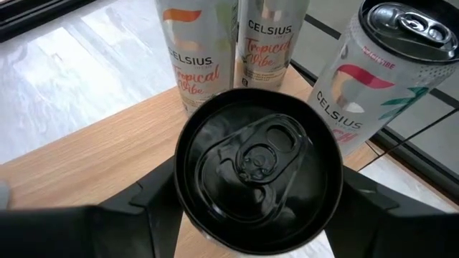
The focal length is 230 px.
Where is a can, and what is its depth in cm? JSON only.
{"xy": [394, 61], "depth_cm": 11.5}
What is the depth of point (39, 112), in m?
0.32
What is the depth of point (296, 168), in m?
0.09
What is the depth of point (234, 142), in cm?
8.7
